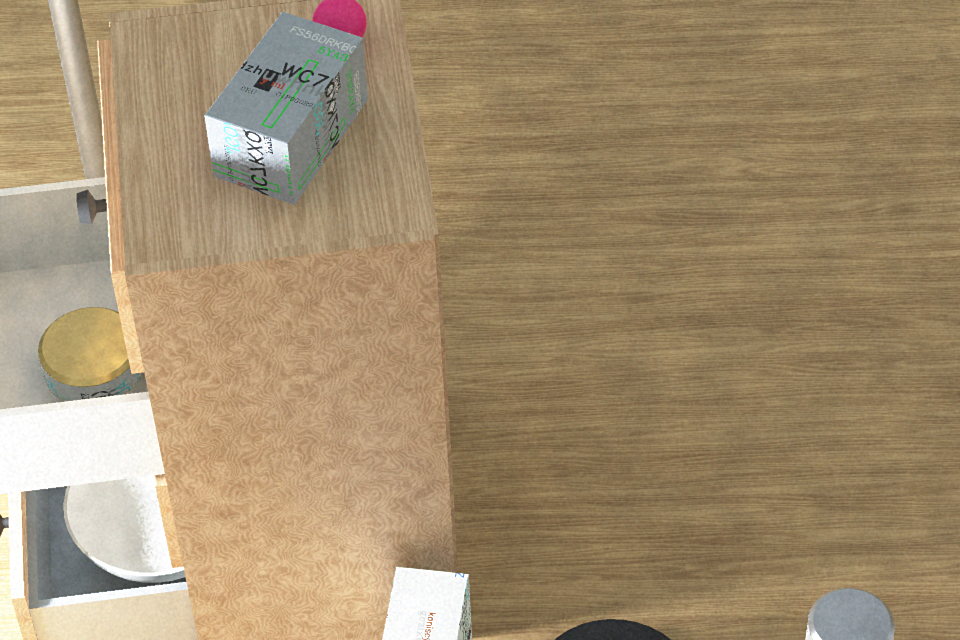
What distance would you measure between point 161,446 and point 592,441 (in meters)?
0.551

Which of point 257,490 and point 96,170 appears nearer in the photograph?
point 257,490

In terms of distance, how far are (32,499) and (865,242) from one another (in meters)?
0.883

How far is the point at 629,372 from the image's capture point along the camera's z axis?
256.6 centimetres

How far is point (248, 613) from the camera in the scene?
2297mm

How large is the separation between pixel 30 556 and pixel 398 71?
579mm

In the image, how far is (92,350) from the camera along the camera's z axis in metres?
2.191

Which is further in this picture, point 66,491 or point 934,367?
point 934,367

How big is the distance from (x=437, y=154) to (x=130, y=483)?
52.4cm

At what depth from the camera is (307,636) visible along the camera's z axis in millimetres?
2338

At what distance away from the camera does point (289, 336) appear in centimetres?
201.4

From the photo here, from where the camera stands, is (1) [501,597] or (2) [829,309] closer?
(1) [501,597]

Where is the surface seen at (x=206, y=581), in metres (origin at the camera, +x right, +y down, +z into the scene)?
(-0.234, 0.224, 2.251)

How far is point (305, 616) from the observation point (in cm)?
231.3

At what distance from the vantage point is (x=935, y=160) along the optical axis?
273.3cm

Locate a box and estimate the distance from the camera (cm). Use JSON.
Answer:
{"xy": [287, 107], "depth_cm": 194.5}

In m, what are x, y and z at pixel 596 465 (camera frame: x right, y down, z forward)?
(0.111, 0.138, 2.496)

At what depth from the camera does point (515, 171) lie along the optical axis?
2738mm
